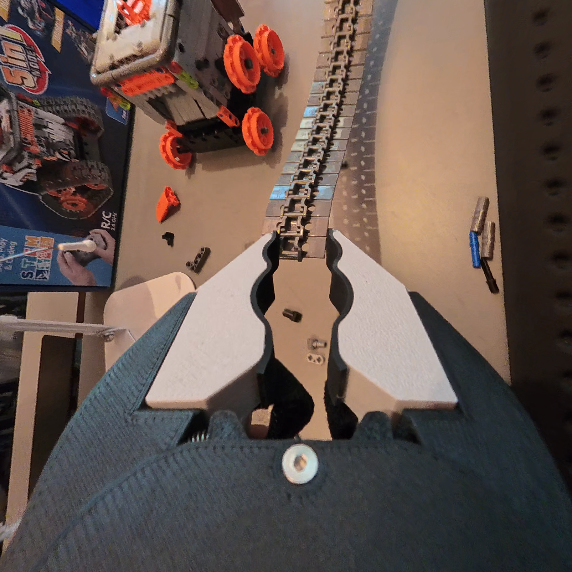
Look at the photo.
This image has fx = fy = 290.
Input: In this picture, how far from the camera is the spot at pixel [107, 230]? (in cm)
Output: approximately 38.3 cm
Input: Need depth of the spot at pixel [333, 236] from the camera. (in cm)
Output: approximately 12.4 cm
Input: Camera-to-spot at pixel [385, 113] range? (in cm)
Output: approximately 22.3 cm
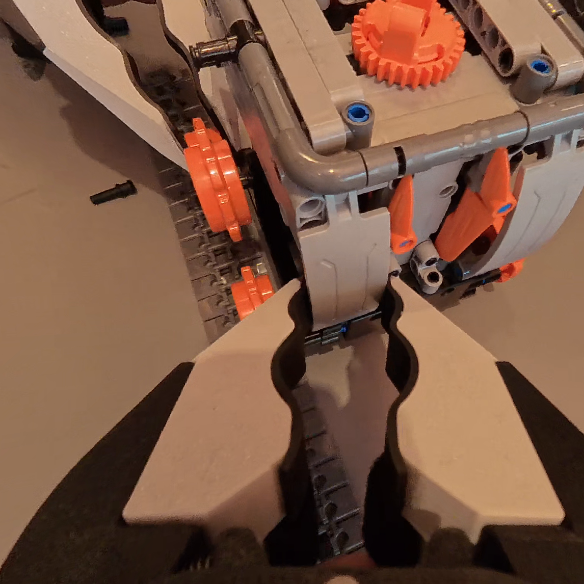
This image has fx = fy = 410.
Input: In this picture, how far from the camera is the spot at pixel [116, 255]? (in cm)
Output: approximately 23.8 cm
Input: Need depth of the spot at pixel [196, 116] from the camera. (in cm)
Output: approximately 26.7 cm
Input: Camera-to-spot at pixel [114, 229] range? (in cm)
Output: approximately 24.5 cm
